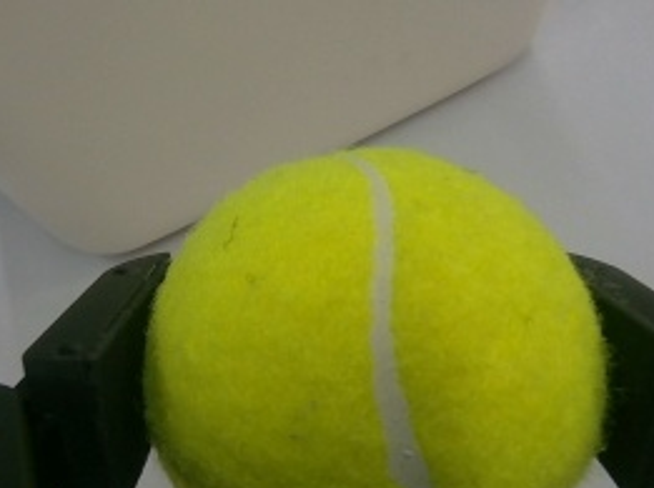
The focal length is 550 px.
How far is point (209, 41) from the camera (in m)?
0.160
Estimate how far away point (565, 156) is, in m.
0.232
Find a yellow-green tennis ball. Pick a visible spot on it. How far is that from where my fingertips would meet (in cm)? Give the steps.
Where the fingertips would meet: at (360, 341), depth ≈ 11.2 cm
Yellow-green tennis ball: at (374, 356), depth ≈ 6.4 cm
Ahead = object depth - fingertip depth = 6.4 - 11.2 = -4.8 cm
Right of the fingertips ≈ -0.2 cm
Down from the fingertips ≈ -0.2 cm
Straight-line distance = sqrt(ahead^2 + right^2 + down^2) = sqrt((-4.8)^2 + (-0.2)^2 + (-0.2)^2) = 4.8 cm
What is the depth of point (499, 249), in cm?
6.9
